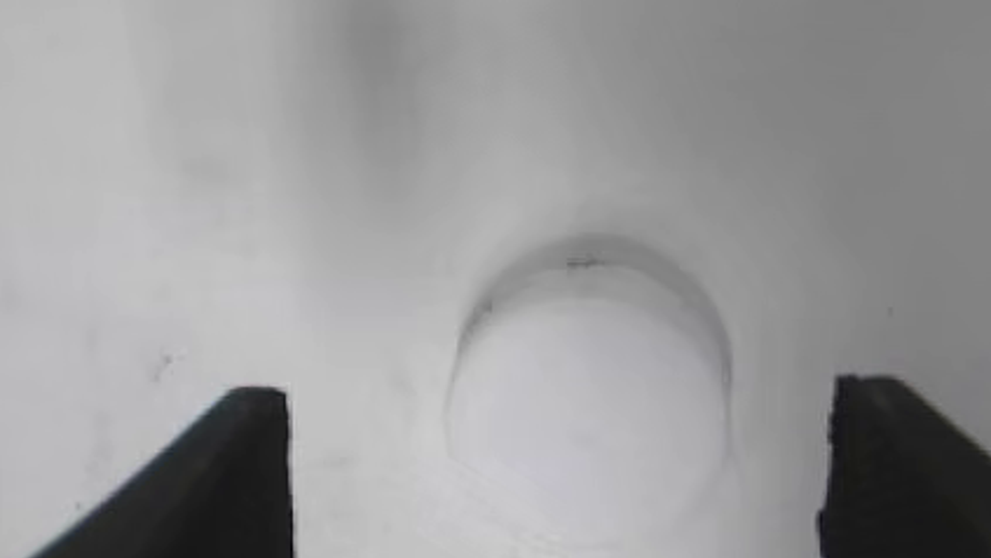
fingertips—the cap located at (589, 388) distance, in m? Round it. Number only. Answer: 0.04
